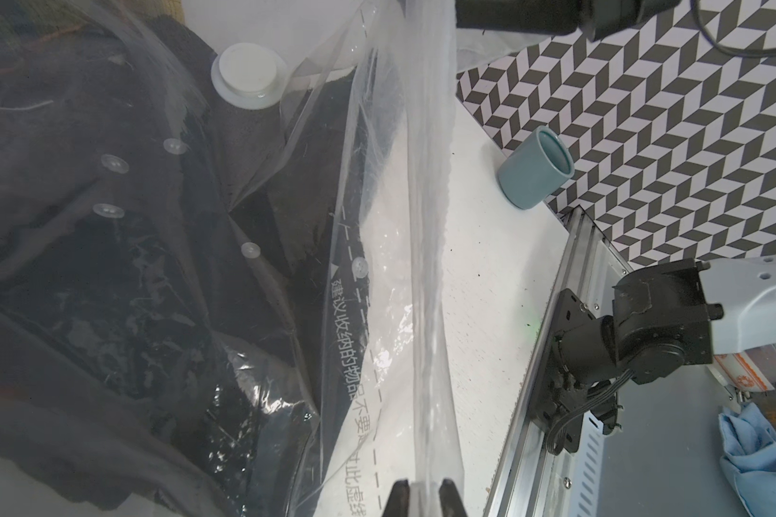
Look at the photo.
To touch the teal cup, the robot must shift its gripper 178 millimeters to the right, 38 millimeters up and 377 millimeters forward.
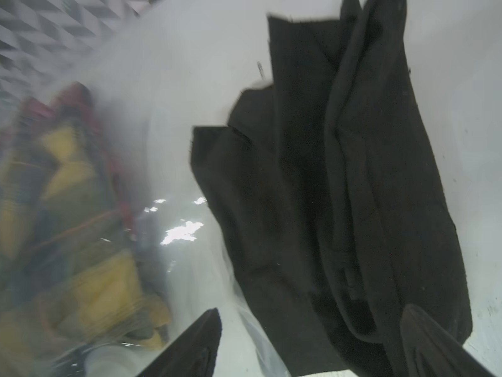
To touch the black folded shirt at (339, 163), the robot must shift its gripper 36 millimeters to the right, 36 millimeters up and 81 millimeters forward.
